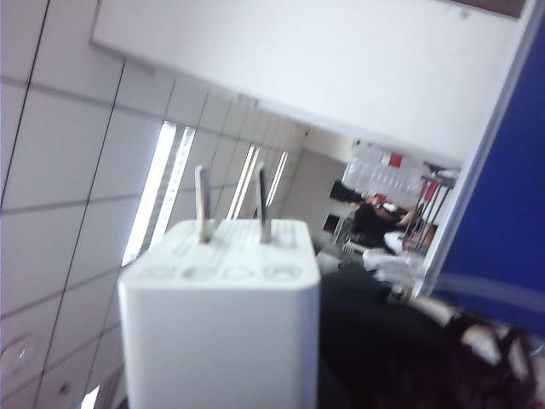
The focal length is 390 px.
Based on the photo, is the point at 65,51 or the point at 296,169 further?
the point at 296,169

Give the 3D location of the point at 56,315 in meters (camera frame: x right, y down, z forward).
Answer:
(-1.364, 0.695, 2.406)

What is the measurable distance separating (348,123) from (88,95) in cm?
136.5

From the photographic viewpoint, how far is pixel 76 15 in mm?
1810

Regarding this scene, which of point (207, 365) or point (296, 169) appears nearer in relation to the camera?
point (207, 365)

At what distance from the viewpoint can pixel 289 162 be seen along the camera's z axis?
5280mm

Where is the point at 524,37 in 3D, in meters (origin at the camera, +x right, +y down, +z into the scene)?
(0.398, -0.268, 0.624)

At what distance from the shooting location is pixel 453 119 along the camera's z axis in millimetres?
1684

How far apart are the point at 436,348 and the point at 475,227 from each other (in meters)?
0.539

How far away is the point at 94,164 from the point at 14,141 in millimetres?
540

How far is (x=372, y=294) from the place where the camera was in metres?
0.180

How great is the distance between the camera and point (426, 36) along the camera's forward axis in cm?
166.9

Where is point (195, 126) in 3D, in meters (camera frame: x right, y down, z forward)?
(-0.667, -0.625, 3.157)

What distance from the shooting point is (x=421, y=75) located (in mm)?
1691

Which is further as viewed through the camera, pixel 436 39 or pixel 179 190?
pixel 179 190

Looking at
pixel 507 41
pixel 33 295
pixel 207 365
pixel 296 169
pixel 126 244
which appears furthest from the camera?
pixel 296 169

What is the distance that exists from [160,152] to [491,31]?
7.082 feet

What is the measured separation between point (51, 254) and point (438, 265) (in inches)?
86.66

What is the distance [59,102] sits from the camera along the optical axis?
190.1cm

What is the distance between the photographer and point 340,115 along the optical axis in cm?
179.3

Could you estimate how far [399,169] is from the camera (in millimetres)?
2011

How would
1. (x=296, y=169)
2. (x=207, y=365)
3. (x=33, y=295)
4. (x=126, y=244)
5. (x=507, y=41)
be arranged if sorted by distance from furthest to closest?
(x=296, y=169), (x=126, y=244), (x=33, y=295), (x=507, y=41), (x=207, y=365)

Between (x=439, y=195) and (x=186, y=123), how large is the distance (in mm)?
1950
